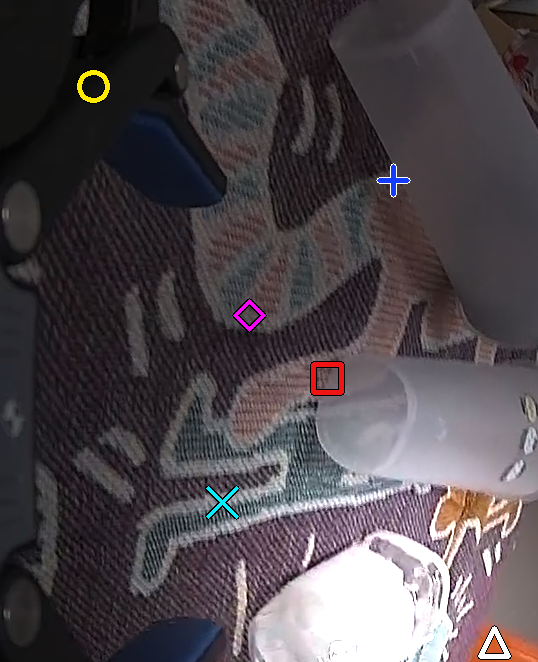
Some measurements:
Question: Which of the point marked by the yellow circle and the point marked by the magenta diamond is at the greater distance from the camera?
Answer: the point marked by the magenta diamond

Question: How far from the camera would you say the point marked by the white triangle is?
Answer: 74.7 cm

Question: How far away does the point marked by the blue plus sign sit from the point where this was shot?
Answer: 31.3 cm

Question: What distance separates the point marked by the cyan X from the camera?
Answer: 29.1 cm

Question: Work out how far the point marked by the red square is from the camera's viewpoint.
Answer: 32.2 cm

